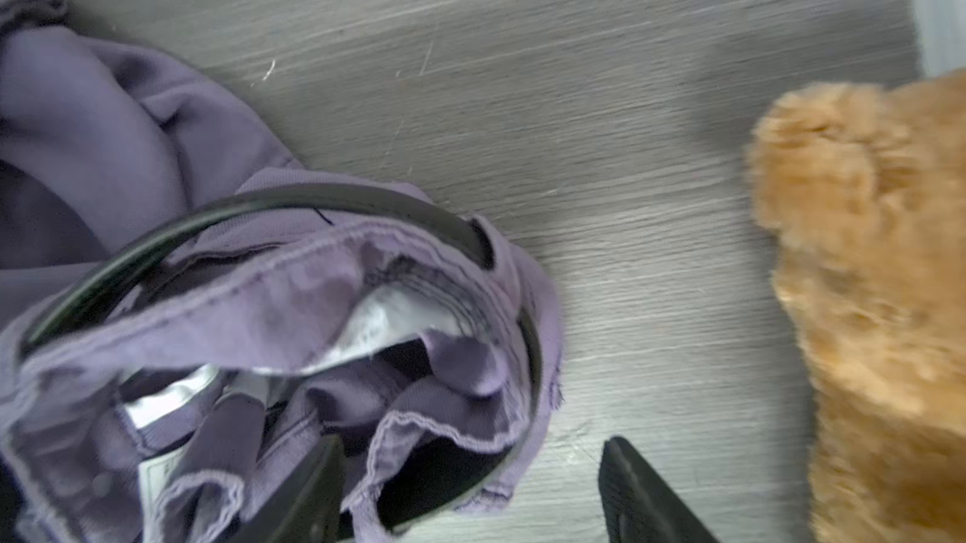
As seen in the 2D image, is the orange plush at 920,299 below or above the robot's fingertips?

Above.

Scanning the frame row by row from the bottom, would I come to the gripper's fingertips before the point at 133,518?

No.

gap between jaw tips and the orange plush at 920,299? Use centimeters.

14.5 centimeters.

